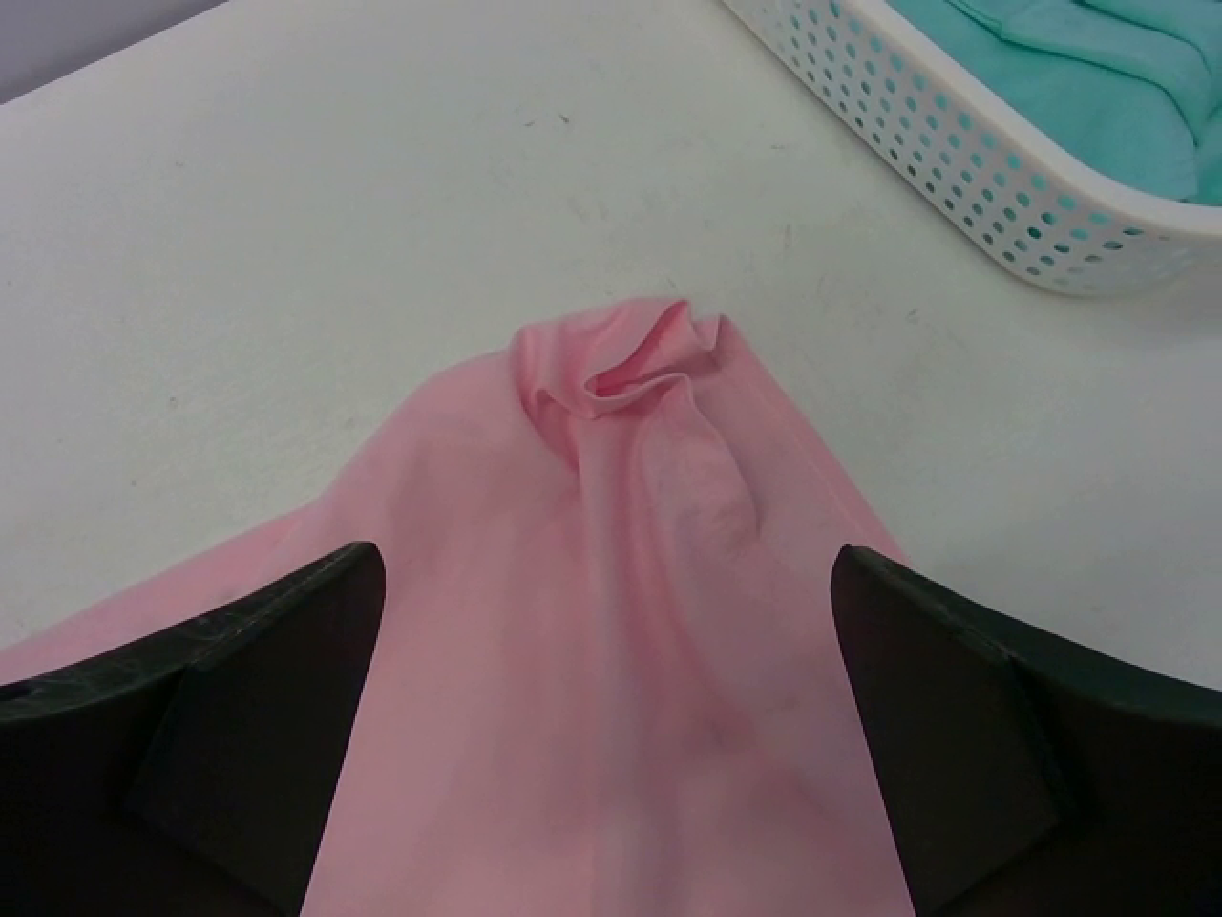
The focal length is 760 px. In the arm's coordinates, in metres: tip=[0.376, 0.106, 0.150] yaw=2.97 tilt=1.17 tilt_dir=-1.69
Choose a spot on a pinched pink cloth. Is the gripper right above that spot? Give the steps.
Pinched pink cloth: pixel (608, 726)
Where the gripper would land: (642, 618)
Gap right in the image ≈ -0.013 m
Gap up in the image ≈ -0.040 m
Image right, in the arm's axes = (cos(yaw), sin(yaw)) = (cos(2.97), sin(2.97)) = (-0.985, 0.171)
Image up, in the arm's axes = (-sin(yaw), cos(yaw)) = (-0.171, -0.985)
Move = gap right × image right + gap up × image up = -0.013 × (-0.985, 0.171) + (-0.040) × (-0.171, -0.985) = (0.020, 0.037) m
Target = tip + move = (0.376, 0.106) + (0.020, 0.037) = (0.396, 0.143) m
Length of the move = √(0.020² + 0.037²) = 0.042 m
Lined up (within 0.02 m)? 0.042 ≥ 0.02, so no
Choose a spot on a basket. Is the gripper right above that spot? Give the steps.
Basket: pixel (1072, 230)
Where the gripper would land: (642, 618)
Gap right in the image ≈ 0.159 m
Gap up in the image ≈ 0.130 m
Image right, in the arm's axes = (cos(yaw), sin(yaw)) = (cos(2.97), sin(2.97)) = (-0.985, 0.171)
Image up, in the arm's axes = (-sin(yaw), cos(yaw)) = (-0.171, -0.985)
Move = gap right × image right + gap up × image up = 0.159 × (-0.985, 0.171) + 0.130 × (-0.171, -0.985) = (-0.179, -0.101) m
Target = tip + move = (0.376, 0.106) + (-0.179, -0.101) = (0.197, 0.005) m
Length of the move = √((-0.179)² + (-0.101)²) = 0.206 m
Lined up (within 0.02 m)? 0.206 ≥ 0.02, so no
